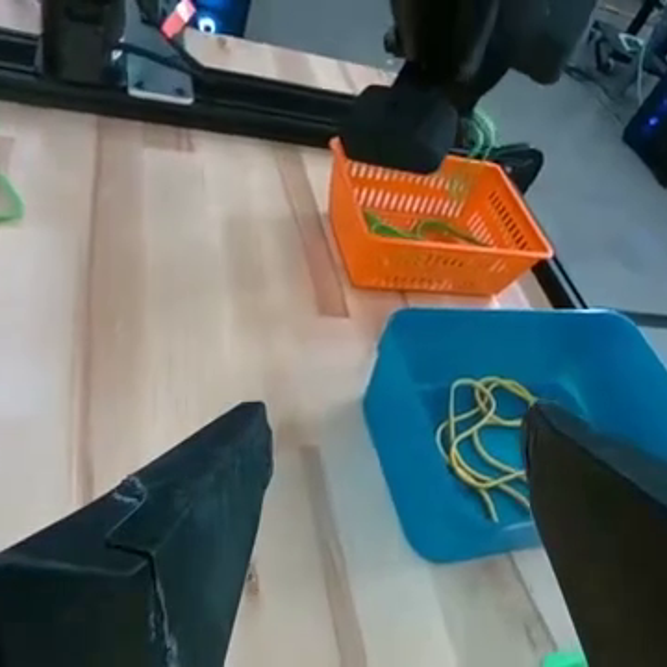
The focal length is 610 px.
Measured against the claw, the blue basket at (577, 352) lies right.
In the pointing direction, the distance still to close between the jaws and the orange basket at (465, 195) is 42.2 centimetres.
Ignoring sideways offset, the blue basket at (577, 352) is ahead of the fingertips along the tool axis by 28.5 centimetres.
The lateral move that lines the hand up with the orange basket at (465, 195) is 8.8 centimetres right.
